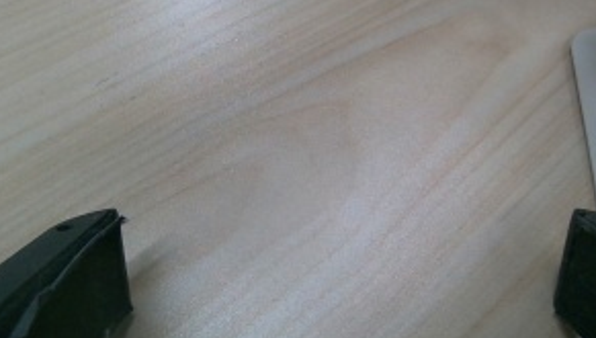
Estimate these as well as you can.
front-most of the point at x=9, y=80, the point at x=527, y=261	point at x=527, y=261
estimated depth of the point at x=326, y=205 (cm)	11
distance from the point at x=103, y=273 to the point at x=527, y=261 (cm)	9
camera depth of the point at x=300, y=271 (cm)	10
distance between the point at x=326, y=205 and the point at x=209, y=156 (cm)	3
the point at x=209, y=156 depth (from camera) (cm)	12
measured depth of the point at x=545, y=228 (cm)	11
